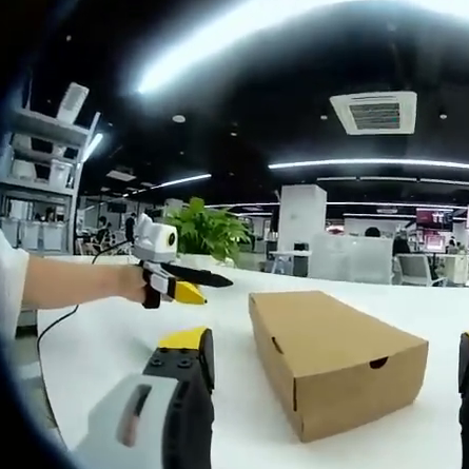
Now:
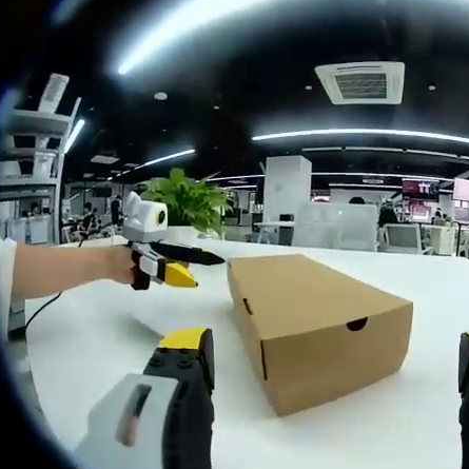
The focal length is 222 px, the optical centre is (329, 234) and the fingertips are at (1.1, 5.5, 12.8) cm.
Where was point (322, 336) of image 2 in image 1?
[347, 373]
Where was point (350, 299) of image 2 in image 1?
[370, 338]
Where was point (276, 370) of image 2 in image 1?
[304, 403]
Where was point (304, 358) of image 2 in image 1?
[330, 392]
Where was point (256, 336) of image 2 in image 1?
[288, 374]
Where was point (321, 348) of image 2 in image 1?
[345, 383]
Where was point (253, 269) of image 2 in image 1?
[276, 305]
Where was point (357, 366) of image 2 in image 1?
[376, 398]
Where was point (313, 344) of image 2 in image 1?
[338, 380]
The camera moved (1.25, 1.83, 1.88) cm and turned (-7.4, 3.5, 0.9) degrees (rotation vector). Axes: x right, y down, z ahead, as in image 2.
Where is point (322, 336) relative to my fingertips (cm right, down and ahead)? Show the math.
In image 1: (347, 373)
Lens distortion: too large to triangulate
Depth by eye ≈ 16.0 cm
Right of the camera ≈ -0.5 cm
Down from the camera ≈ 7.9 cm
From the fingertips = (right, down, depth) - fingertips = (-0.5, 7.9, 16.0) - (1.1, 5.5, 12.8) = (-1.6, 2.4, 3.2) cm
Would the fingertips close on that exact spot? no
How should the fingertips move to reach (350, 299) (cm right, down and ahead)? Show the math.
In image 1: (370, 338)
Lens distortion: too large to triangulate
Depth by eye ≈ 22.2 cm
Right of the camera ≈ 2.2 cm
Down from the camera ≈ 6.7 cm
From the fingertips = (right, down, depth) - fingertips = (2.2, 6.7, 22.2) - (1.1, 5.5, 12.8) = (1.1, 1.2, 9.4) cm
Would the fingertips close on that exact spot? no
